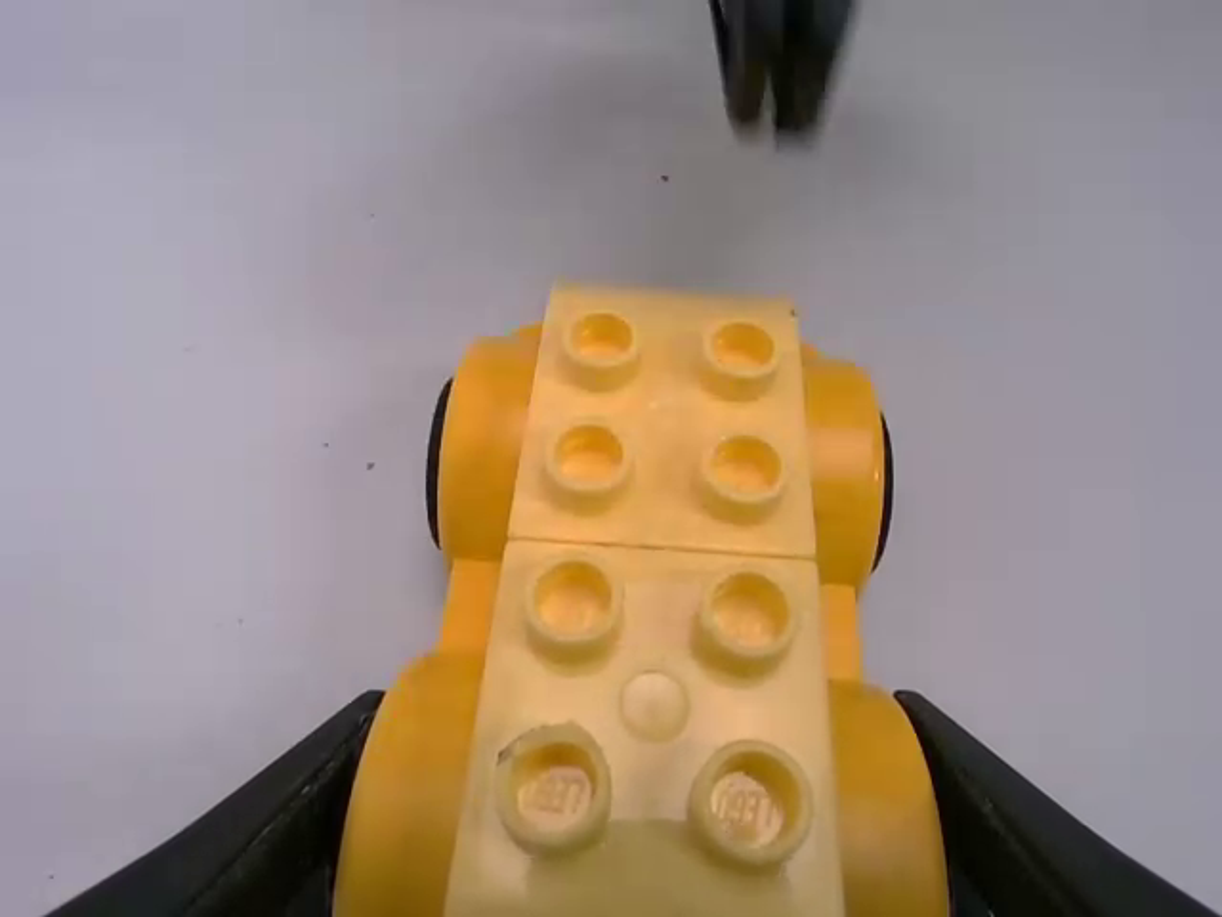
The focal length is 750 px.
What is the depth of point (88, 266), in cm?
14.9
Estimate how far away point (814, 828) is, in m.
0.06
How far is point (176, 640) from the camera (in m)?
0.11
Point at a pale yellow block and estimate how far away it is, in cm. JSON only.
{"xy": [663, 440], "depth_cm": 8.2}
